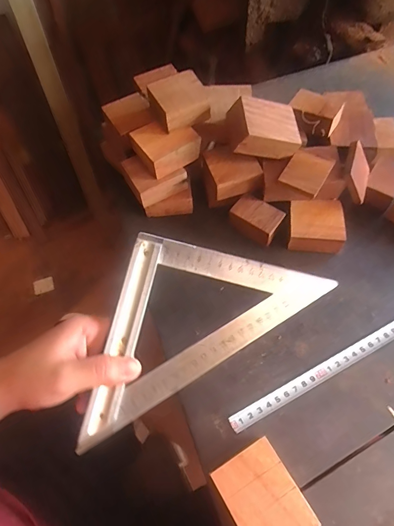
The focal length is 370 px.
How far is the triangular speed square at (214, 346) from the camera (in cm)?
33.3
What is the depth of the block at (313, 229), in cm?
42.5
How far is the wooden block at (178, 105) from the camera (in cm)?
41.2
